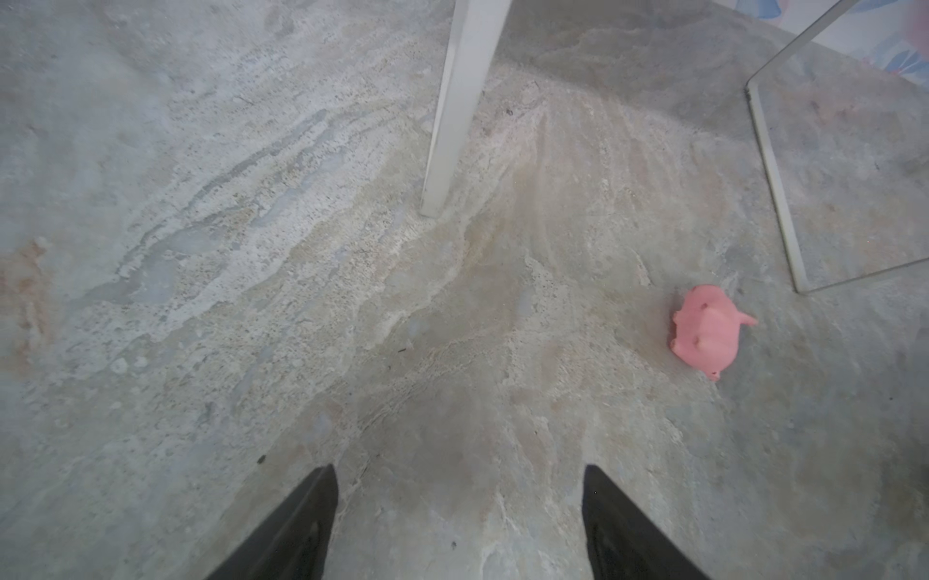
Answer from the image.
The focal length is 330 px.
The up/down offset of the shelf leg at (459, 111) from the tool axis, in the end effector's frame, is 91 millimeters up.
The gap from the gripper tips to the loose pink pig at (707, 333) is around 165 millimeters.
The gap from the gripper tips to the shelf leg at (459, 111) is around 120 millimeters.
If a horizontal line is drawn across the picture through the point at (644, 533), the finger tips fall above it.
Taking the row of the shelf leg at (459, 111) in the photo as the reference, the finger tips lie below it.
